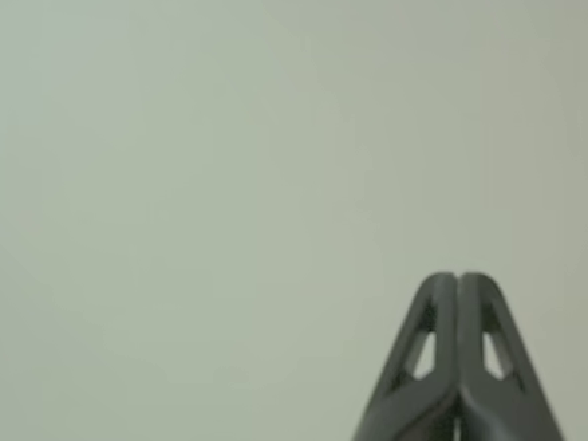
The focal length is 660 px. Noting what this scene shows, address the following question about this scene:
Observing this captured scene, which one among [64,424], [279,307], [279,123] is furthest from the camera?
[64,424]

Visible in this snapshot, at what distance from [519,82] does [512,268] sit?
22.1cm

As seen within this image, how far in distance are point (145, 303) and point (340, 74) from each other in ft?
1.25

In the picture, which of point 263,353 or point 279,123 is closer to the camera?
point 279,123

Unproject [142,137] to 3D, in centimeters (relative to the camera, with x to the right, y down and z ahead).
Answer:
(-15.6, -8.8, 77.3)

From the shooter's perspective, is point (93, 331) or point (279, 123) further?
point (93, 331)

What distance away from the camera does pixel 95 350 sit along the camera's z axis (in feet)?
3.02

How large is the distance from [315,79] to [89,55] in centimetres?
22.8

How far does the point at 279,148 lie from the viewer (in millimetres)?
747

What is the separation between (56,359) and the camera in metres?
0.94

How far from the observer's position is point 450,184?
722 millimetres

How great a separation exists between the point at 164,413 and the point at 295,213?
0.36 metres

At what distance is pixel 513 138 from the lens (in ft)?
2.25

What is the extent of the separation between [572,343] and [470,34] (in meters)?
0.41

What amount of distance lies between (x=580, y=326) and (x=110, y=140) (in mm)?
585

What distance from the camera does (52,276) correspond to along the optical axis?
879mm

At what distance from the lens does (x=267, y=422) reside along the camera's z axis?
92.6 cm

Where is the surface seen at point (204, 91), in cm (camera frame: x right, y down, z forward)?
(-8.9, -13.3, 73.7)

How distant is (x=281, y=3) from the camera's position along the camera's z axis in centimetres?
68.1

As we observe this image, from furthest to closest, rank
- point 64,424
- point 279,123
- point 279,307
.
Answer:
point 64,424, point 279,307, point 279,123

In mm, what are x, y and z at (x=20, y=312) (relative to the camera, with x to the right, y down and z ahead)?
(-330, 117, 913)

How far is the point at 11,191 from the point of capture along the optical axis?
2.730 ft

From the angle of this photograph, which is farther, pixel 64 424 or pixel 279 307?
pixel 64 424
